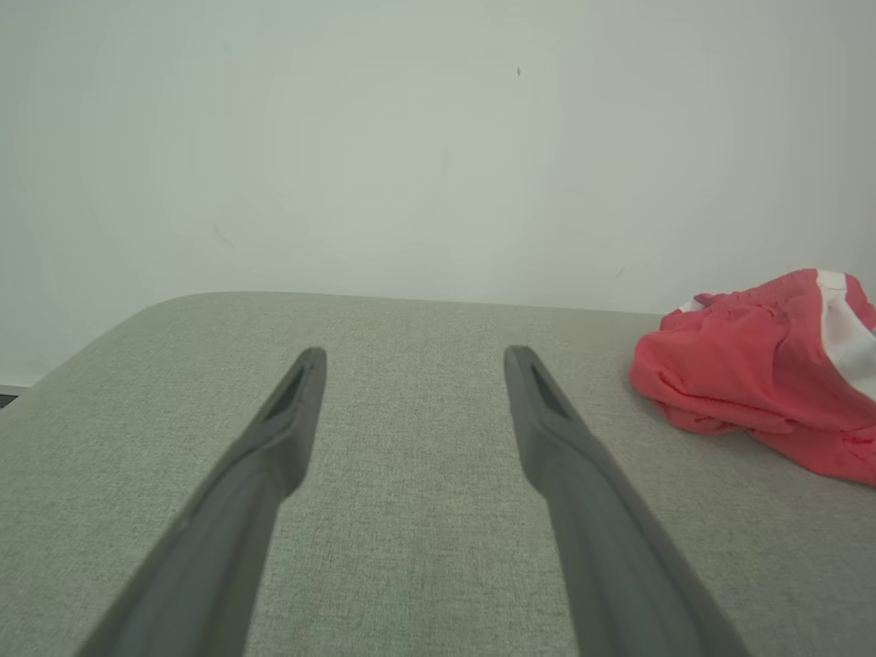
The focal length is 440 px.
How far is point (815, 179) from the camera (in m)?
0.57
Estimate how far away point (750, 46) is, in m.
0.51
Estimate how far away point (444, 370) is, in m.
0.35
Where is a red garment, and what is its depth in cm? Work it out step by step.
Pixel: (760, 361)
Opposite edges: (770, 447), (828, 271)
Size in pixels = √((828 - 770)² + (447 - 271)²) = 185 px
True size ≈ 11.8 cm
Distance from the camera = focal length × true size / size in pixels = 440 × 11.8 / 185 = 28.1 cm
